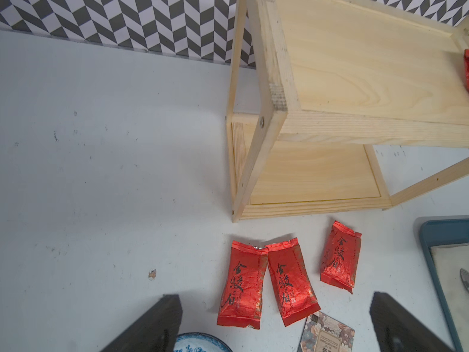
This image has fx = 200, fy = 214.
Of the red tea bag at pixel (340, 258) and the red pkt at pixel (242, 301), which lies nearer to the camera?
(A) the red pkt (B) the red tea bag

(A) the red pkt

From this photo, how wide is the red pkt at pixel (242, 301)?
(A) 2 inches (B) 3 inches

(A) 2 inches

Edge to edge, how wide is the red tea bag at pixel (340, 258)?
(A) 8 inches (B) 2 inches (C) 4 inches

(B) 2 inches

